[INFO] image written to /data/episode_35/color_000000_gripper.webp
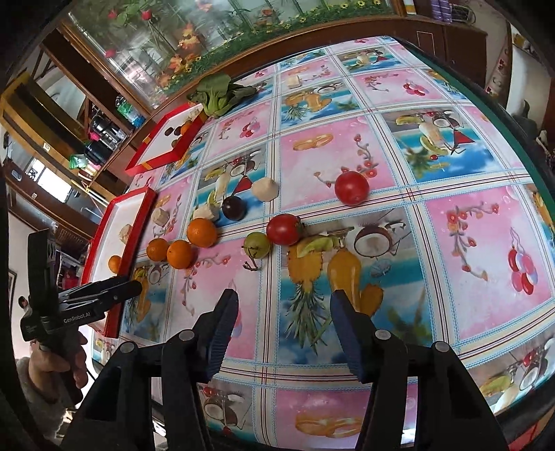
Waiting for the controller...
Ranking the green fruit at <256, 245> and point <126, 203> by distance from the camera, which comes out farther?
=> point <126, 203>
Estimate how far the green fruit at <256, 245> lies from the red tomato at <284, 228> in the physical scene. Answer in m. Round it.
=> roughly 0.03 metres
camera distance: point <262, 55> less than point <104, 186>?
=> yes
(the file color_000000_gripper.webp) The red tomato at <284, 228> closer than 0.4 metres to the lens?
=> yes
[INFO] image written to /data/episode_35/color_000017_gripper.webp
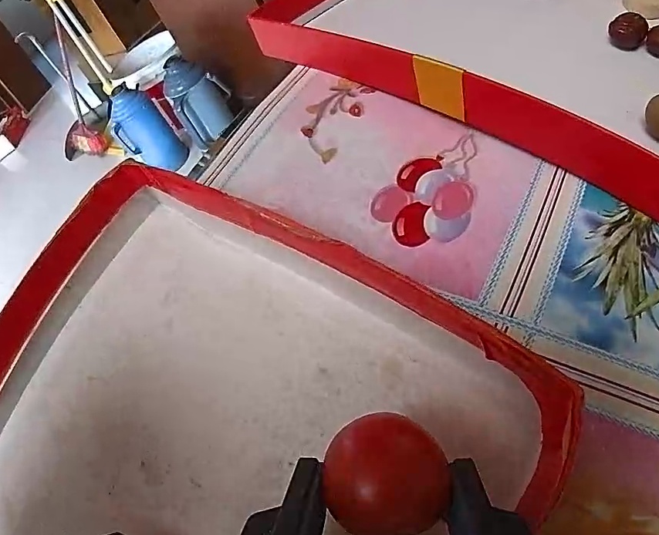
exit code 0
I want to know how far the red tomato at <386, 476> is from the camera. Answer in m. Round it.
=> roughly 0.10 metres
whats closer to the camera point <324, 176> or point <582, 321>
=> point <582, 321>
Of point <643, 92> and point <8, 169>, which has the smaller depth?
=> point <643, 92>
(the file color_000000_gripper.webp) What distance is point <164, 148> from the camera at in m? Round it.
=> roughly 0.47 metres
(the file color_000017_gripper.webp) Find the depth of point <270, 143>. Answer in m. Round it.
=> roughly 0.22 metres
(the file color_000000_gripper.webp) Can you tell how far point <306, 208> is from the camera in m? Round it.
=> roughly 0.22 metres
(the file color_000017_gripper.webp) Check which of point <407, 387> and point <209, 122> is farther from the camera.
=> point <209, 122>
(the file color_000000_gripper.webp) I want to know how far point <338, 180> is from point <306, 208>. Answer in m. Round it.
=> roughly 0.05 metres
